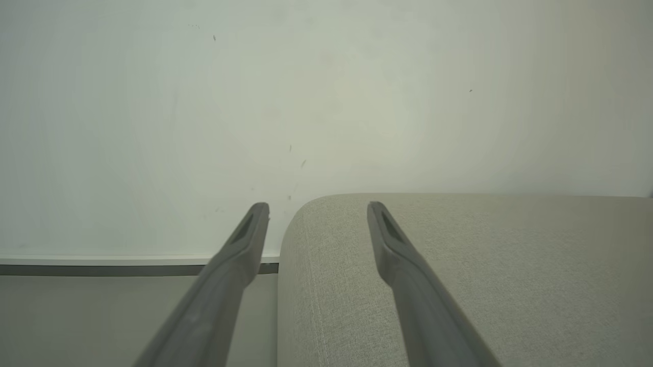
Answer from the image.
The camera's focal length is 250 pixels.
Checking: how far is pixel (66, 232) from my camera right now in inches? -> From where the picture was taken, pixel (66, 232) is about 22.3 inches away.
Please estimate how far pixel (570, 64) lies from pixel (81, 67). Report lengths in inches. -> A straight line from pixel (570, 64) to pixel (81, 67) would be 41.0 inches long.
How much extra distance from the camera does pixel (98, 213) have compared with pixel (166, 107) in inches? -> Measured from the camera, pixel (98, 213) sits behind pixel (166, 107) by 3.0 inches.
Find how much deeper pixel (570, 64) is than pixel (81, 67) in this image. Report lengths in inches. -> Compared with pixel (81, 67), pixel (570, 64) is farther from the lens by 4.7 inches.
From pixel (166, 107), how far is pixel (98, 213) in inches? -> Measured point to point, pixel (166, 107) and pixel (98, 213) are 12.3 inches apart.
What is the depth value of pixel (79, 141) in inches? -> Measured from the camera, pixel (79, 141) is 19.1 inches away.
